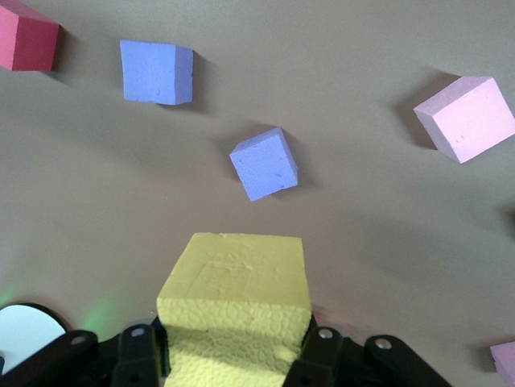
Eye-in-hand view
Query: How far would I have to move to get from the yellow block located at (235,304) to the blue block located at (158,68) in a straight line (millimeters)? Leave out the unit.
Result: 287
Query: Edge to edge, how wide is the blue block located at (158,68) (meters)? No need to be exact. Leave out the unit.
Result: 0.07
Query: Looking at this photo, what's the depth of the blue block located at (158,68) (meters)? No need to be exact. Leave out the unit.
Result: 0.32
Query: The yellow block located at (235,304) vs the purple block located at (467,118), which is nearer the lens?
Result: yellow block
